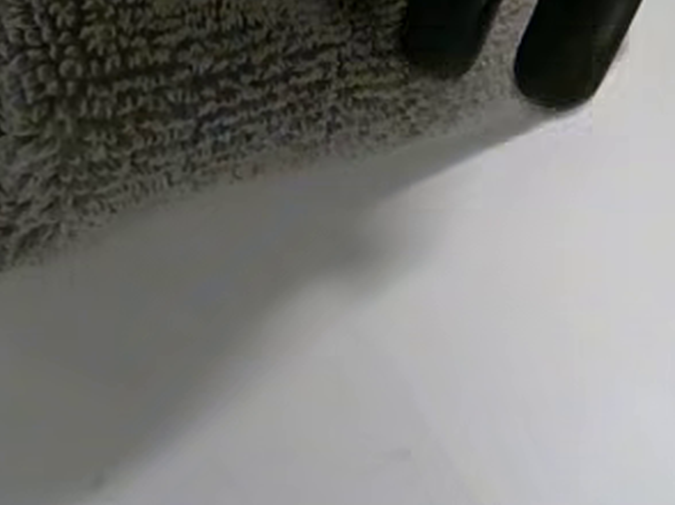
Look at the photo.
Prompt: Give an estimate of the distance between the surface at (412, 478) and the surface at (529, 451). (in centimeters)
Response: roughly 3.5 centimeters

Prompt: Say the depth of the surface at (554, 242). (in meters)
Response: roughly 0.238 meters

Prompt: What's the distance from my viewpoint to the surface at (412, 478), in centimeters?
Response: roughly 16.7 centimeters

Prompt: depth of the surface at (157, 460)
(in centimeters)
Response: roughly 13.6 centimeters

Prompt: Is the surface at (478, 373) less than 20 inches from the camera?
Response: yes

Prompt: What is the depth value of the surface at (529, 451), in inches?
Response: roughly 7.5 inches

